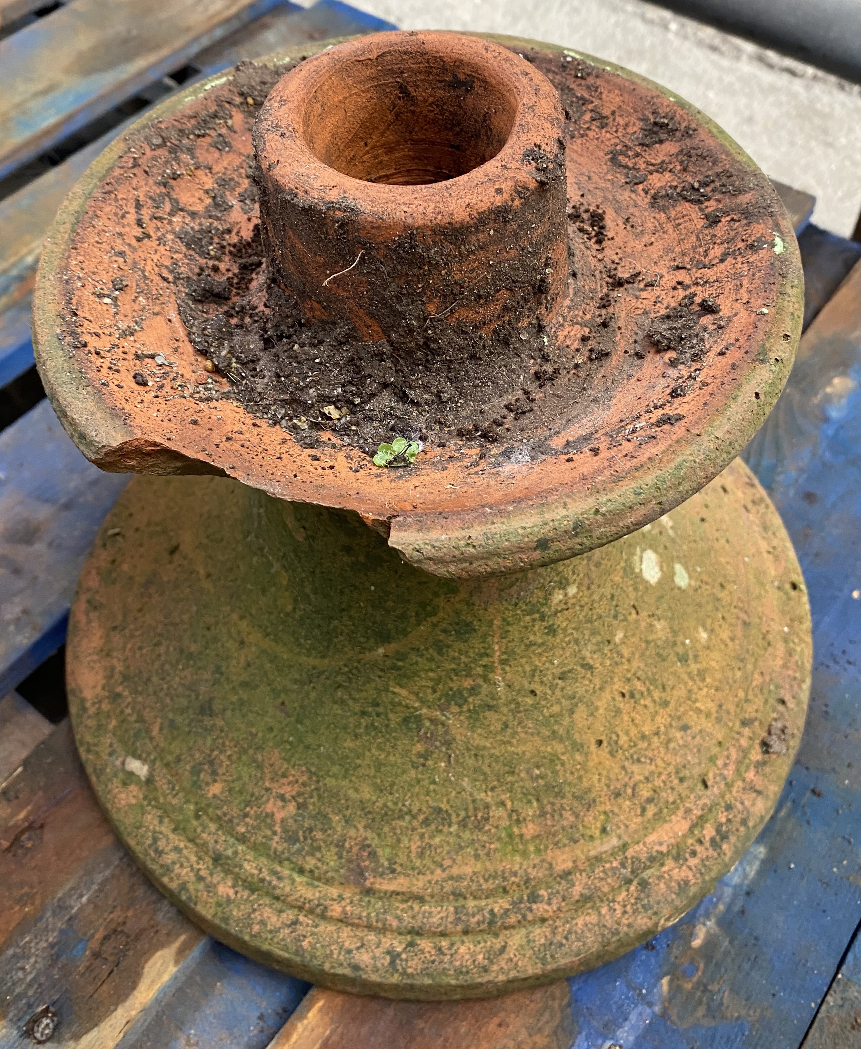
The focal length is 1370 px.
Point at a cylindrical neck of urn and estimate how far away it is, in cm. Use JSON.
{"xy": [415, 186], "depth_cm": 47.7}
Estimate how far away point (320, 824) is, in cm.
57.2
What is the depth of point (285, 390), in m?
0.499
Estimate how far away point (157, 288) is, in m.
0.528
